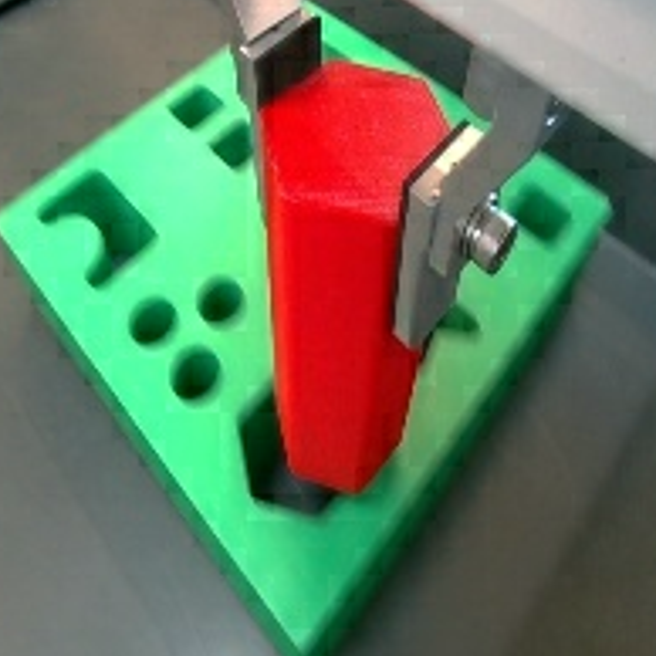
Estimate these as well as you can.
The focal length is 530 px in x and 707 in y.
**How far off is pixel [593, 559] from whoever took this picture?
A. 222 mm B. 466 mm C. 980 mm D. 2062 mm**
A

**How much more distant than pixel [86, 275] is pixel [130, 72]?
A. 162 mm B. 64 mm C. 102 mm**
A

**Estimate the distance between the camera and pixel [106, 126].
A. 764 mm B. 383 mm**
B

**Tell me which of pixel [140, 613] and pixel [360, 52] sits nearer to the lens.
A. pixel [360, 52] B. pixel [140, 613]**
B

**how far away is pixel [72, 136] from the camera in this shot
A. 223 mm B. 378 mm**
B

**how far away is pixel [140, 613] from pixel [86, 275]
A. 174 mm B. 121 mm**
B

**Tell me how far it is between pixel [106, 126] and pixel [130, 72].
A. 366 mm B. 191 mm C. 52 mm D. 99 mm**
C

